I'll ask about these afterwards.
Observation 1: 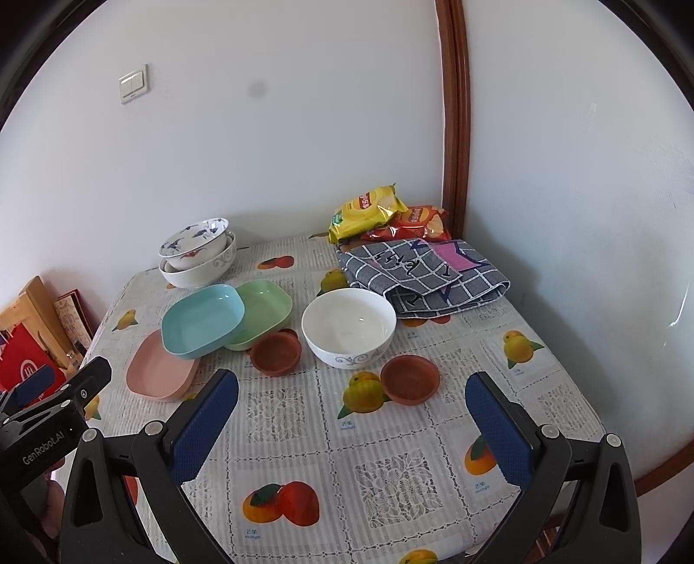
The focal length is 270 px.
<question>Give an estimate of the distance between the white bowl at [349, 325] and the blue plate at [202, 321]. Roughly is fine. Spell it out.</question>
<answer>Twenty-four centimetres</answer>
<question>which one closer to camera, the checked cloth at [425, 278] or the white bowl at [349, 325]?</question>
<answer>The white bowl</answer>
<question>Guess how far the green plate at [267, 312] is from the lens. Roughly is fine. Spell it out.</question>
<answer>Forty-four centimetres</answer>
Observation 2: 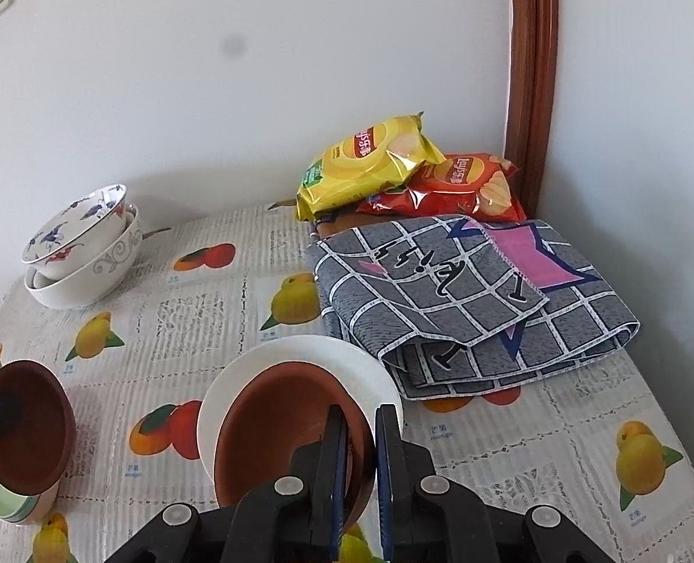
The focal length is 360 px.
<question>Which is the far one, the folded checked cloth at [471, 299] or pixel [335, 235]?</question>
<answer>Pixel [335, 235]</answer>
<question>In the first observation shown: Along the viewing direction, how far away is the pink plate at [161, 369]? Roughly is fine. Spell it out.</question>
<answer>Thirty-four centimetres</answer>
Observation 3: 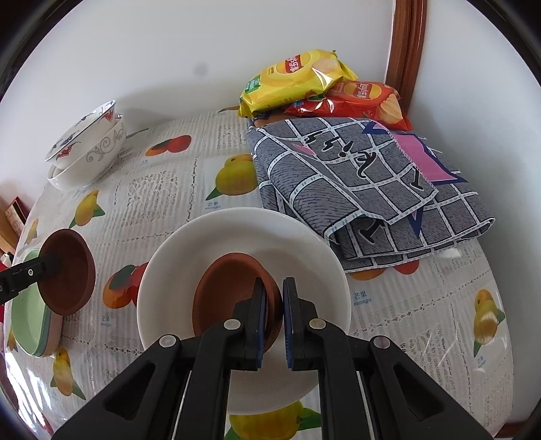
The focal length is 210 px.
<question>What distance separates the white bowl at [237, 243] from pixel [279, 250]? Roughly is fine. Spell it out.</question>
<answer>Three centimetres</answer>
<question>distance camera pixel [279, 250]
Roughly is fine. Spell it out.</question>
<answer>Fourteen centimetres</answer>
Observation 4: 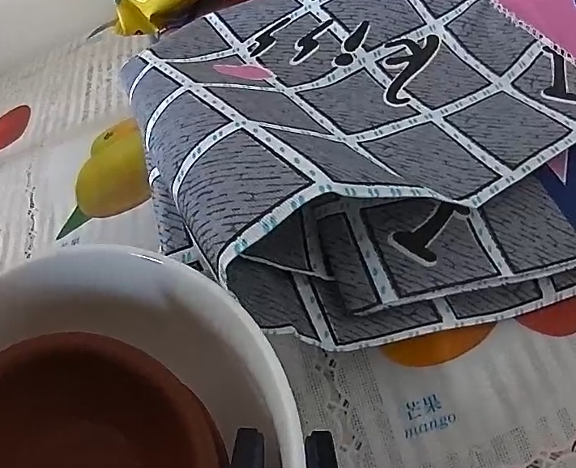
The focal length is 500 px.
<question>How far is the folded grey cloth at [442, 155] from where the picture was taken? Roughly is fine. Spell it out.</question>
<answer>Seventeen centimetres</answer>
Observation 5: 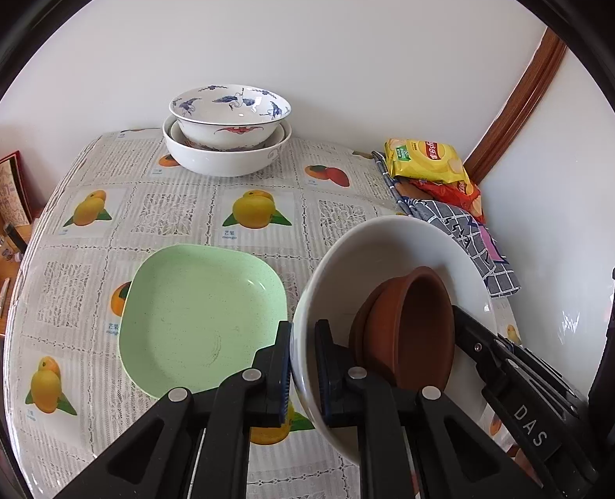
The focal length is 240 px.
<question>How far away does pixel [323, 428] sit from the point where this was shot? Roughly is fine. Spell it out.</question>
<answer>Six centimetres</answer>
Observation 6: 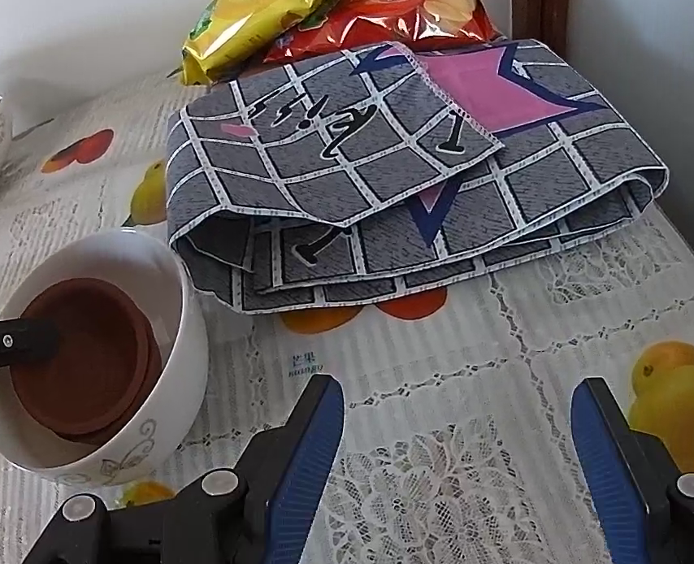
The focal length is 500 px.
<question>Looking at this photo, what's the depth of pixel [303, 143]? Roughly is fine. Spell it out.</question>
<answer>Twenty-nine centimetres</answer>
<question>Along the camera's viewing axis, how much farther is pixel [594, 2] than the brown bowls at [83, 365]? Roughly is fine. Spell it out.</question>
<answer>Twenty centimetres</answer>
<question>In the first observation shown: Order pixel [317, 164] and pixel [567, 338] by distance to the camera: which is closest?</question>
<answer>Pixel [567, 338]</answer>
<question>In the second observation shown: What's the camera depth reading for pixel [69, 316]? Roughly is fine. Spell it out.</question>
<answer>Thirty-eight centimetres</answer>
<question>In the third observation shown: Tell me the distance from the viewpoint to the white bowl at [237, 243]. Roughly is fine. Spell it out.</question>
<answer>Fourteen centimetres</answer>
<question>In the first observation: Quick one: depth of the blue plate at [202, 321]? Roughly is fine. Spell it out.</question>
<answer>Thirty-nine centimetres</answer>
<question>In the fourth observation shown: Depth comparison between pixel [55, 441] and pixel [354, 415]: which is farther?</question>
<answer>Pixel [354, 415]</answer>
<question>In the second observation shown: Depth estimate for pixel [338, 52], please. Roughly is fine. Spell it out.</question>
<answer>Forty-three centimetres</answer>
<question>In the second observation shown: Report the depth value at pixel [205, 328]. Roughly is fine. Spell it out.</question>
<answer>Thirty-four centimetres</answer>
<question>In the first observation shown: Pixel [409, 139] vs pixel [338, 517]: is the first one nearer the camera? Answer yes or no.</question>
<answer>No</answer>
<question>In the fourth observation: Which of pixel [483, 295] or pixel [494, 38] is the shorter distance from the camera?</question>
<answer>Pixel [483, 295]</answer>
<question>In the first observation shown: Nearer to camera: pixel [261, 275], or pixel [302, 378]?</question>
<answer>Pixel [302, 378]</answer>
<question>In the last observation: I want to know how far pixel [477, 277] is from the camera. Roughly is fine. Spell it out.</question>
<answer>Twenty-four centimetres</answer>
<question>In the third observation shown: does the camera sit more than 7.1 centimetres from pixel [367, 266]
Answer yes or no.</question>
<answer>Yes</answer>
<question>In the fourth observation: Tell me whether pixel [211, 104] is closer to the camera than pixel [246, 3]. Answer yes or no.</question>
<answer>Yes</answer>
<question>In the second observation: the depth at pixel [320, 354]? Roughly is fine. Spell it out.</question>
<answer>Twenty-three centimetres</answer>
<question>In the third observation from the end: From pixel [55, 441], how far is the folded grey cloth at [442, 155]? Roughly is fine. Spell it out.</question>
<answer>Fifteen centimetres</answer>
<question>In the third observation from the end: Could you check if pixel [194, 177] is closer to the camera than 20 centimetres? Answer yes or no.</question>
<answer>Yes</answer>
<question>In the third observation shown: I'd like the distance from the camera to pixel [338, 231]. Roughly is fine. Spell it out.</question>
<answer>Sixteen centimetres</answer>
